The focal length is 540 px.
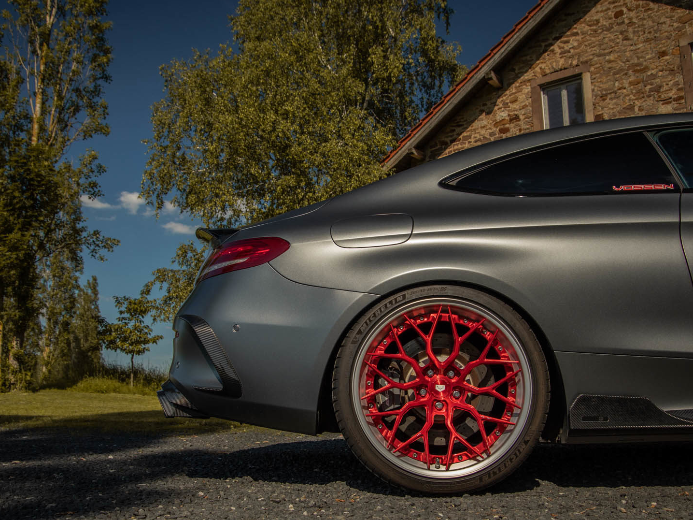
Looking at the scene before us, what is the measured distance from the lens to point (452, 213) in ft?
7.74

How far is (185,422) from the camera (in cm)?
686

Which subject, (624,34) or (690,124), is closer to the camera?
(690,124)

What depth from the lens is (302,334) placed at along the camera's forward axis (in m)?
2.25

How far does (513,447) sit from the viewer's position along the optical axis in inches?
83.2

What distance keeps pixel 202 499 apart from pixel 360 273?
3.65 feet

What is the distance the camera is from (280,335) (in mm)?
2273

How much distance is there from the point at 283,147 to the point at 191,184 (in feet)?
13.9

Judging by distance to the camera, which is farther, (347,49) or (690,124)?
(347,49)

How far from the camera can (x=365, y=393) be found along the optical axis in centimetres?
220

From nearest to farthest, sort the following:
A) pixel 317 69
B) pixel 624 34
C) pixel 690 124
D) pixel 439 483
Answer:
pixel 439 483
pixel 690 124
pixel 624 34
pixel 317 69

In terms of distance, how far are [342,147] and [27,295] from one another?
1090 cm

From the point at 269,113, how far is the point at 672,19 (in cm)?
1045

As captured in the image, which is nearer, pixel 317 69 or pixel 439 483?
pixel 439 483

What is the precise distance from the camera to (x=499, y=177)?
249 cm

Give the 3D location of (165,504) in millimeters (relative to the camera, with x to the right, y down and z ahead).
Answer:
(-697, 945, 2081)

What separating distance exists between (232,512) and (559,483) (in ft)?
4.61

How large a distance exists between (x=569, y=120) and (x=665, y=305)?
10482 mm

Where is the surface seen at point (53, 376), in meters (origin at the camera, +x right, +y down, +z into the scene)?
(-10.48, 4.20, 19.58)

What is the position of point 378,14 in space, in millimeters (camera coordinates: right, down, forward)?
(1341, -9961, 22441)

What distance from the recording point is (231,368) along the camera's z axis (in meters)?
2.31

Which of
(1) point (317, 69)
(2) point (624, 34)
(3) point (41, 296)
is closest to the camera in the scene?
(2) point (624, 34)

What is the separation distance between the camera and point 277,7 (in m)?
23.8
